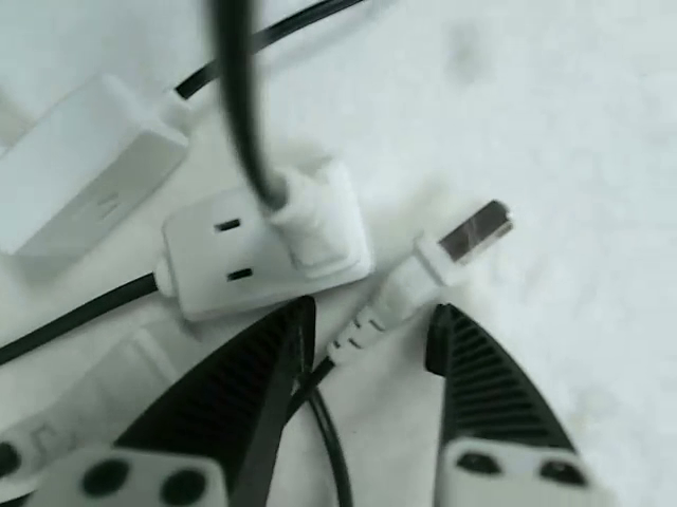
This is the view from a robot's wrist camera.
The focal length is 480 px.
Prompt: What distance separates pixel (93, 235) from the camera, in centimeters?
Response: about 12.7 cm

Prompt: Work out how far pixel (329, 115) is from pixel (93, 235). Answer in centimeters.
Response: about 6.9 cm

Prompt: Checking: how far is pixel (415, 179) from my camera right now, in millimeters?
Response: about 115 mm

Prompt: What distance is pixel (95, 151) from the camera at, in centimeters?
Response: about 10.5 cm

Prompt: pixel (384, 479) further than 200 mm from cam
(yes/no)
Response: no

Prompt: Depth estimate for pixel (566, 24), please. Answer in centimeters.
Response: about 10.7 cm

